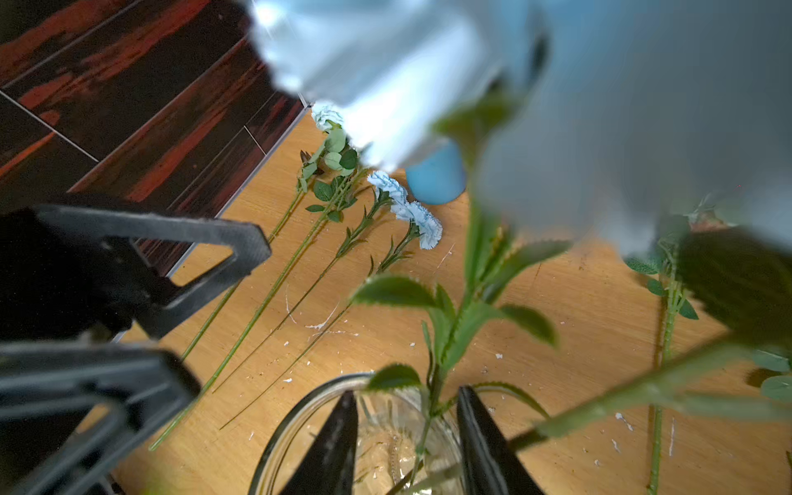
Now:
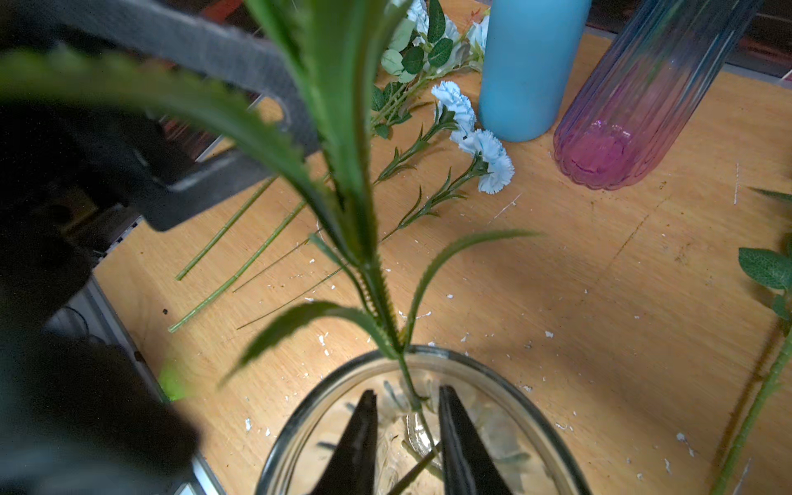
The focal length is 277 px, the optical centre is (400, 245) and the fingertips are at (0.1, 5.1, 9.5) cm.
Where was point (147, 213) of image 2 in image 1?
[147, 328]
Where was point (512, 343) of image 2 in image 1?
[471, 372]
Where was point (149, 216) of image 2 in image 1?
[148, 330]
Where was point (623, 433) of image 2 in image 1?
[575, 427]
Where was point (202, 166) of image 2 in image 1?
[186, 289]
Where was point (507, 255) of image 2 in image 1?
[454, 297]
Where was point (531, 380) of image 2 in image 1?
[492, 402]
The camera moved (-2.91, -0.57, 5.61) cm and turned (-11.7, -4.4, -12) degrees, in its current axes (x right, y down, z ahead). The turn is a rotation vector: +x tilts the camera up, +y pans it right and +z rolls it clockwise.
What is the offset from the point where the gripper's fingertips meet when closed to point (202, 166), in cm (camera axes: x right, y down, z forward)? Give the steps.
In image 1: (186, 289)
Lens distortion: small, but non-square pixels can throw off triangulation
Depth ≈ 8.1 cm
Right of the camera = (x - centre x) * depth / focal length = (202 - 400) * 8.1 / 277 = -5.8 cm
Down from the camera = (y - centre y) * depth / focal length = (166 - 245) * 8.1 / 277 = -2.3 cm
From the fingertips = (right, down, depth) - fingertips = (-5.8, -2.3, 8.1) - (0.1, 5.1, 9.5) = (-5.9, -7.4, -1.4) cm
Is that point where the fingertips would close? no
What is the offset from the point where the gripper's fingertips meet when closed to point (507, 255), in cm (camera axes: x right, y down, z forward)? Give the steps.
In image 1: (454, 297)
Lens distortion: small
Without the rotation = (454, 297) rotated by (11.7, 4.4, 12) degrees = (469, 253)
Disparity in x = 469 - 507 = -38 px
Pixels from centre = 469 - 400 = 69 px
Depth = (focal length * move right - pixels from centre * move ahead) / disparity = (277 * (-2.91) - 69 * 5.61) / (-38) = (-806.07 - 387.09) / (-38) = -1193.16 / (-38) = 31.4 cm
Right of the camera = (x - centre x) * depth / focal length = (507 - 400) * 31.4 / 277 = 12.1 cm
Down from the camera = (y - centre y) * depth / focal length = (255 - 245) * 31.4 / 277 = 1.1 cm
From the fingertips = (right, down, depth) - fingertips = (12.1, 1.1, 31.4) - (0.1, 5.1, 9.5) = (12.0, -4.0, 21.9) cm
Is that point where the fingertips would close? no
